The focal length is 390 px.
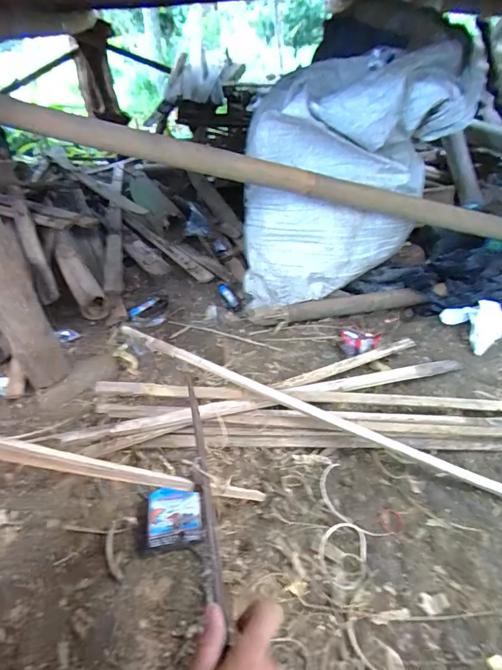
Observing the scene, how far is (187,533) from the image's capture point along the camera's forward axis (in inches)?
19.99

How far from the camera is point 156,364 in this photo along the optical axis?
77.6 cm

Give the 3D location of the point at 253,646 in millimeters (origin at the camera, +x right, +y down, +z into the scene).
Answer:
(2, 233, 292)

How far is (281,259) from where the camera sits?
0.80m

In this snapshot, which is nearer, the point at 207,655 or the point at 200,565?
the point at 207,655

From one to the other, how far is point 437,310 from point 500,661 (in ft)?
1.92

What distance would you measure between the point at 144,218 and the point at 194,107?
2.189ft

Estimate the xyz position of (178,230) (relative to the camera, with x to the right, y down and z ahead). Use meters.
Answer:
(-0.200, -0.288, 1.073)

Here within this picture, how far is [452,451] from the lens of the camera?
590 mm

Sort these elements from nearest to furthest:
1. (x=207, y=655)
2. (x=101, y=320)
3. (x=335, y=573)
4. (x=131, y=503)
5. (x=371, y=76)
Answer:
(x=207, y=655) < (x=335, y=573) < (x=131, y=503) < (x=371, y=76) < (x=101, y=320)

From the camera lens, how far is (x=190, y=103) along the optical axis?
157.6cm

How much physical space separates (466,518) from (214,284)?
0.67 m

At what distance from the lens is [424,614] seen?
44.5 cm

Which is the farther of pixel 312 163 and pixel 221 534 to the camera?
pixel 312 163

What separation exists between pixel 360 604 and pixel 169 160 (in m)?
0.66

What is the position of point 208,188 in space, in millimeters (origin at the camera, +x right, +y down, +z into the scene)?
(-136, -475, 1265)

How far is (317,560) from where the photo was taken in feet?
1.60

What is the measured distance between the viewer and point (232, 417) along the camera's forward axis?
61.7 cm

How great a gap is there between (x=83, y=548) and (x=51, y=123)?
1.925ft

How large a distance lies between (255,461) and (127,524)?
19.4 centimetres

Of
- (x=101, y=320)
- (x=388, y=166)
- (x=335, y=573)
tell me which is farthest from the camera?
(x=101, y=320)

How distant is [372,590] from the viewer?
463 mm
